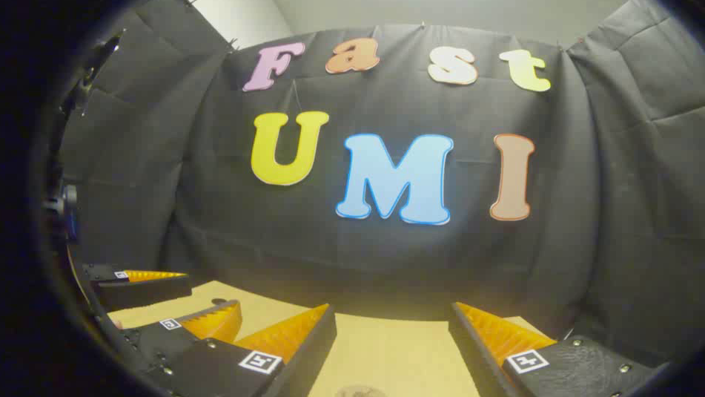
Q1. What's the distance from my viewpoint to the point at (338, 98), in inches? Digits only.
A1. 31.9

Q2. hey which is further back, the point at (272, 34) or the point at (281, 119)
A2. point at (272, 34)

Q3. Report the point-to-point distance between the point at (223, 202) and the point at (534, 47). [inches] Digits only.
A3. 62.1

